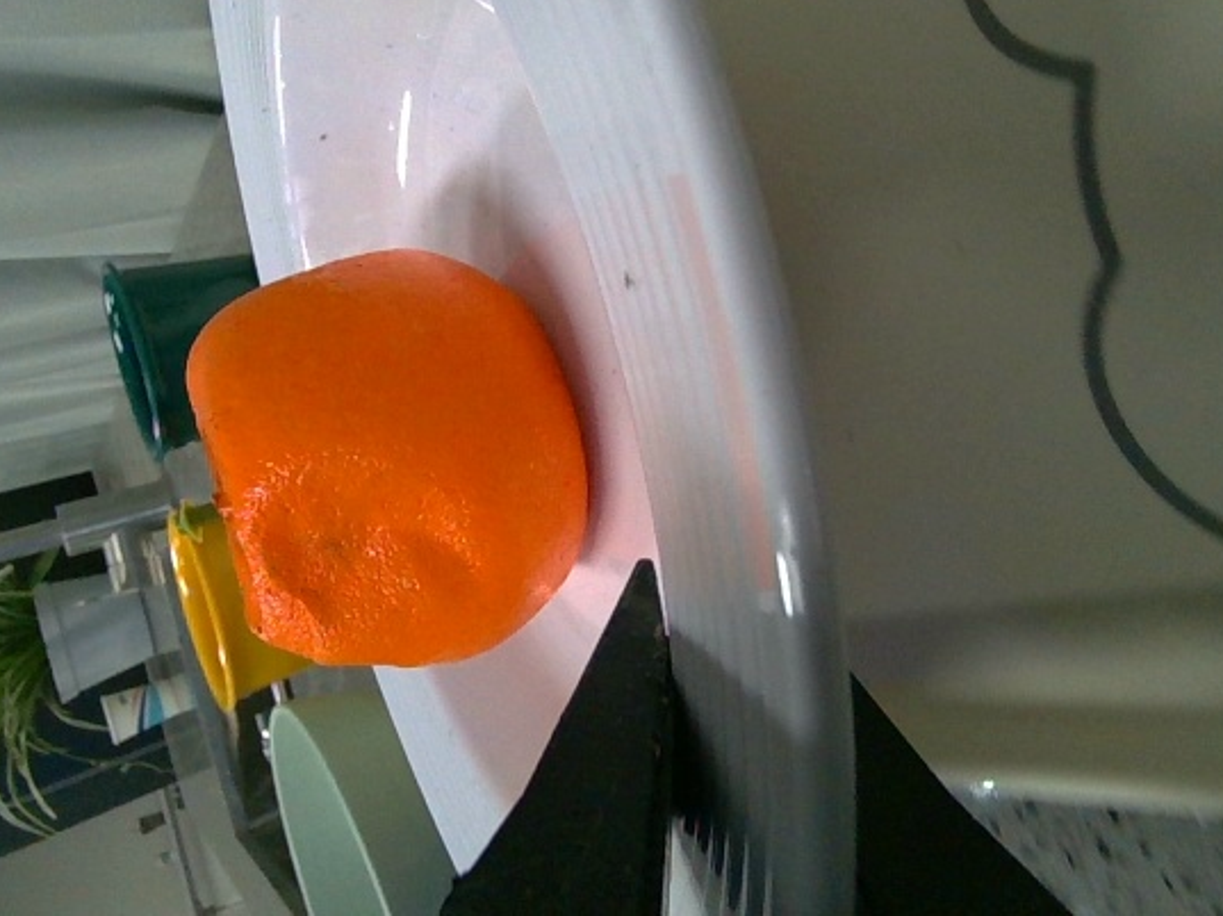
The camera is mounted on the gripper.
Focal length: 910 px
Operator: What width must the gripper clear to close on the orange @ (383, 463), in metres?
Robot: 0.054m
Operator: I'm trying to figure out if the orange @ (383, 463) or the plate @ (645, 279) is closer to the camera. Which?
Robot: the plate
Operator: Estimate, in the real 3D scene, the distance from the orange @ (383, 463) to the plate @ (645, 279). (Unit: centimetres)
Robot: 7.1cm
